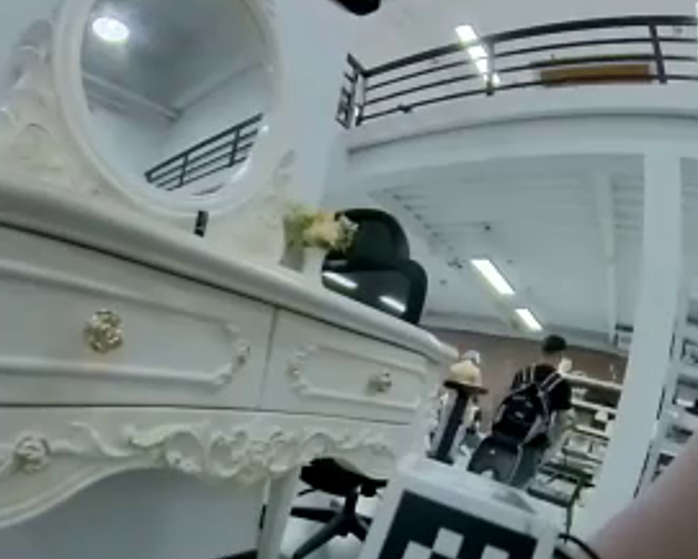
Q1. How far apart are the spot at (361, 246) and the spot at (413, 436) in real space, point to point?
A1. 63.1 centimeters or so.

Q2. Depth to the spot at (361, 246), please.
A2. Looks like 116.6 centimeters.

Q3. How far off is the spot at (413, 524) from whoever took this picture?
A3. Looks like 11.6 centimeters.

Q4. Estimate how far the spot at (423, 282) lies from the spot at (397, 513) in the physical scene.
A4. Approximately 92.5 centimeters.

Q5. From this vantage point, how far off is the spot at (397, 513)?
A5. I'd say 11.9 centimeters.

